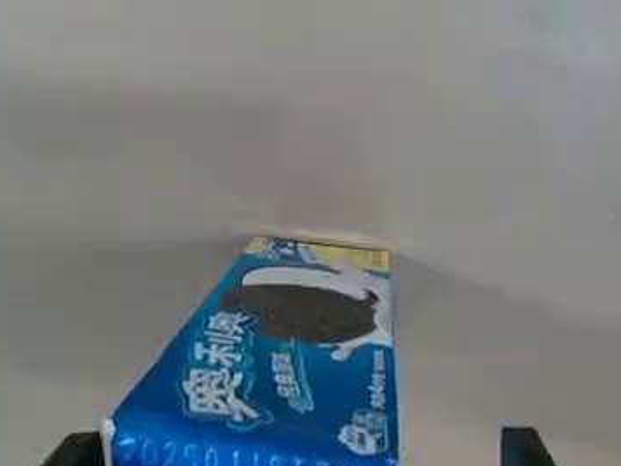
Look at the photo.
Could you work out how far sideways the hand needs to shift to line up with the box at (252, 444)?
1.1 cm to the left, more or less.
